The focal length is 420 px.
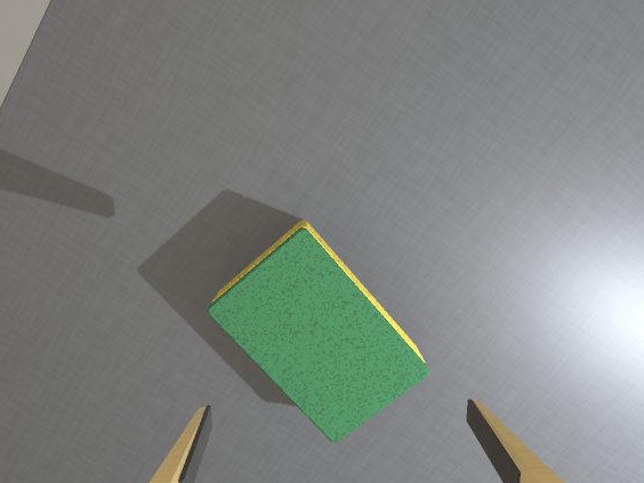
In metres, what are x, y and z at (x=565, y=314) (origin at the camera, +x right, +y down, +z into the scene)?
(0.142, 0.043, 0.251)

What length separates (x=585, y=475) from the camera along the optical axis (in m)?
0.274

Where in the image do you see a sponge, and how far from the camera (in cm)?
(318, 332), 21.8 cm

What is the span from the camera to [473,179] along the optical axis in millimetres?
233

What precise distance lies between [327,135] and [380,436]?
187mm

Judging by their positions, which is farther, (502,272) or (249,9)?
(502,272)

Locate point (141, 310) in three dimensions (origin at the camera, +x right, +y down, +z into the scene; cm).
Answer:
(-10.7, 4.0, 24.4)

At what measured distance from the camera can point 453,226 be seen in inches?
9.39

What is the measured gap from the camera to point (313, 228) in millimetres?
234

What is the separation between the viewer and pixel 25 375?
0.825ft

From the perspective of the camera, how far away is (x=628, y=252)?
24.4 cm

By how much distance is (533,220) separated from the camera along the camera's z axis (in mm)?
239

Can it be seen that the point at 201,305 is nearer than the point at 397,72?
No

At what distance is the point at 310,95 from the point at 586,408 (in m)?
0.249

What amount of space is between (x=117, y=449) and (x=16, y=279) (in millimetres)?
123

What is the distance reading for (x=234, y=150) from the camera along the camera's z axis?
0.744ft

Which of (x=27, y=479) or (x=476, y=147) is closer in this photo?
(x=476, y=147)

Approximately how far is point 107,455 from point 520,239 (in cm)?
28.5
